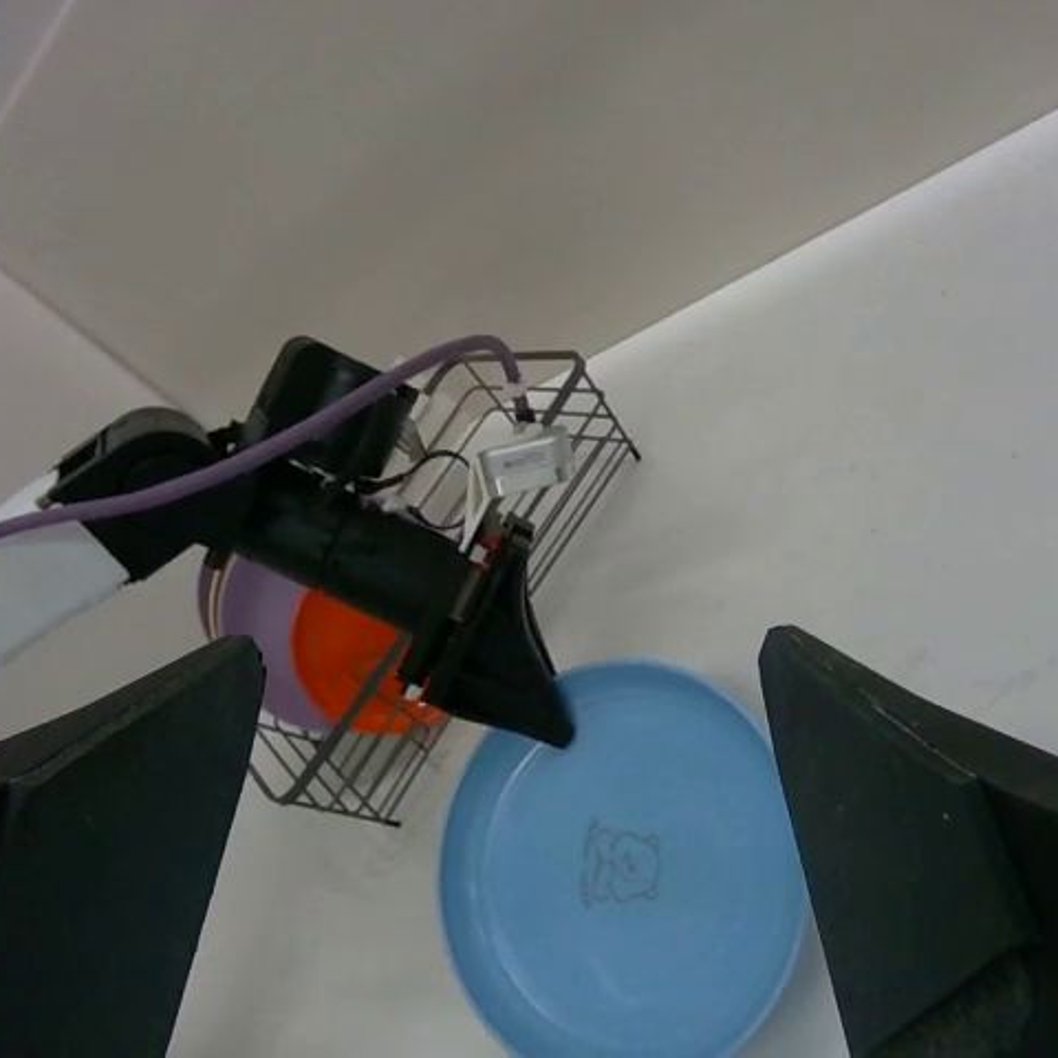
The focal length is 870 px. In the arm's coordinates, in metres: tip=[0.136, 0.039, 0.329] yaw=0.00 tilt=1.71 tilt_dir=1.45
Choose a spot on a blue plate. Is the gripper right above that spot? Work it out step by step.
Blue plate: at (620, 882)
Spot straight below the gripper: right of the picture
Gap right in the picture ≈ -0.170 m
Gap up in the picture ≈ 0.128 m
Picture right, in the arm's axes = (cos(yaw), sin(yaw)) = (cos(0.00), sin(0.00)) = (1.000, 0.000)
Picture up, in the arm's axes = (-sin(yaw), cos(yaw)) = (0.000, 1.000)
Move = gap right × picture right + gap up × picture up = -0.170 × (1.000, 0.000) + 0.128 × (0.000, 1.000) = (-0.170, 0.128) m
Goal = tip + move = (0.136, 0.039) + (-0.170, 0.128) = (-0.034, 0.167) m
Distance to move = √((-0.170)² + 0.128²) = 0.213 m
Lined up (within 0.02 m)? 0.213 ≥ 0.02, so no
